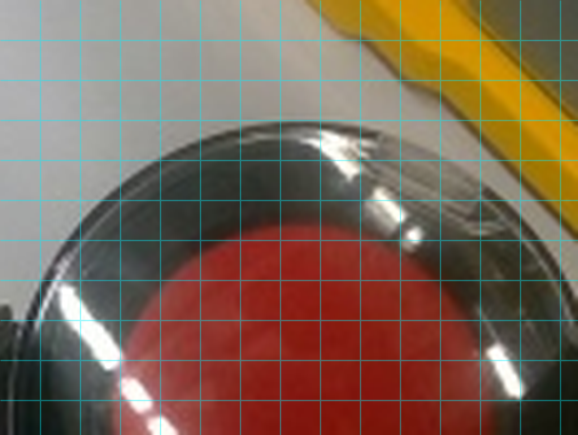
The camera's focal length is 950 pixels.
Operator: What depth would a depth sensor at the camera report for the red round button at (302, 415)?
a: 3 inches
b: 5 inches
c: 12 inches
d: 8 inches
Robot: a
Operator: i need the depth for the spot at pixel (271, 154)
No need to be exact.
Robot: 3 inches
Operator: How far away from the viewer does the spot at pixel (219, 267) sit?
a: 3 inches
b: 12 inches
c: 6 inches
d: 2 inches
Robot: a
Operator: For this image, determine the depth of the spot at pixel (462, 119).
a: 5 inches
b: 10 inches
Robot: b
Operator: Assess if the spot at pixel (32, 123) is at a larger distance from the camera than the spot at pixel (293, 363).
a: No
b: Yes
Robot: b
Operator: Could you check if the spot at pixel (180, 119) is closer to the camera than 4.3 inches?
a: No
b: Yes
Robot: a
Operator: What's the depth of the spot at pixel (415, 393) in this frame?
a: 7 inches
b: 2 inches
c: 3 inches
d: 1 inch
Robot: c
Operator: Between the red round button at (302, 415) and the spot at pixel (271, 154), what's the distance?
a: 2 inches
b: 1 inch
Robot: b
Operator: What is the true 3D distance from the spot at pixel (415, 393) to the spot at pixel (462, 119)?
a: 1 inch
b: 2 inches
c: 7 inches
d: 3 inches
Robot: c
